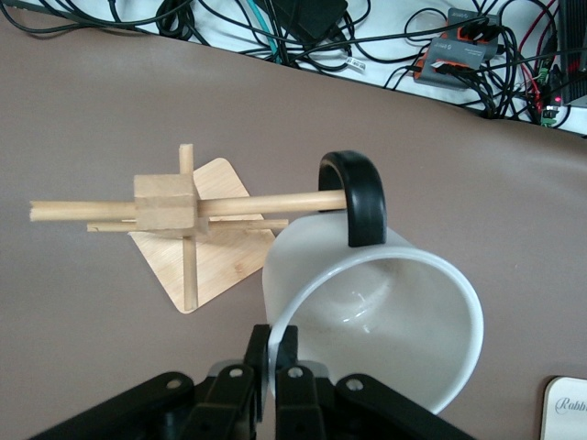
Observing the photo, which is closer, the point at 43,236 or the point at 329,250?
the point at 329,250

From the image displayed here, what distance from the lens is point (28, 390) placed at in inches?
17.13

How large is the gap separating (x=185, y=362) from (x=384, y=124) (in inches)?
17.87

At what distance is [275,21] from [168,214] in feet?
1.549

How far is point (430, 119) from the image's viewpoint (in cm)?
57.3

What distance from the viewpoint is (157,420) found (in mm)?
103

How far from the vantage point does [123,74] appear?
484 millimetres

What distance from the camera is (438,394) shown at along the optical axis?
16.1cm

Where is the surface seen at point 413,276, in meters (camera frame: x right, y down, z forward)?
(0.065, 0.029, 0.197)

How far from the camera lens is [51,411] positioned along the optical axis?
438 mm

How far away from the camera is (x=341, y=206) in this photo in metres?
0.173

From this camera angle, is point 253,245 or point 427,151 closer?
point 253,245

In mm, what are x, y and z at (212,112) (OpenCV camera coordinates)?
(-120, -159, 504)

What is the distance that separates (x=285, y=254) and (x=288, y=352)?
0.054m

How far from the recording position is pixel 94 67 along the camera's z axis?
477 millimetres

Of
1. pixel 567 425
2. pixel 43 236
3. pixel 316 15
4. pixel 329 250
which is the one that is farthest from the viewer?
pixel 567 425

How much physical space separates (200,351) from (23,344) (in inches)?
8.43

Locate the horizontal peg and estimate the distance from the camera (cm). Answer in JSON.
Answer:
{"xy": [257, 203], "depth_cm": 18.5}
